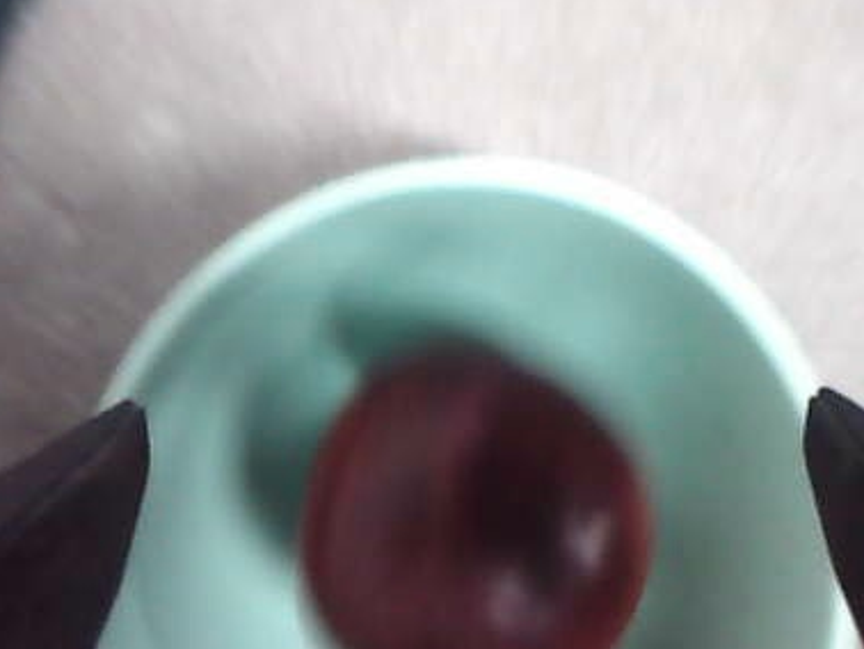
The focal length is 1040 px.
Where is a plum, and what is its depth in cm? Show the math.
Location: (478, 529)
Opposite edges: (319, 453), (634, 610)
Span in the image = √((634 - 319)² + (610 - 453)²) = 352 px
Physical span ≈ 5.7 cm
Distance from the camera = focal length × physical span / span in the image = 1040 × 5.7 / 352 = 16.8 cm
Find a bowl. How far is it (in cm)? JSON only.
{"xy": [728, 334], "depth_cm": 17.3}
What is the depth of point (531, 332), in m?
0.205
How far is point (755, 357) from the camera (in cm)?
17.1
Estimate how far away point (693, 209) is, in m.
0.229
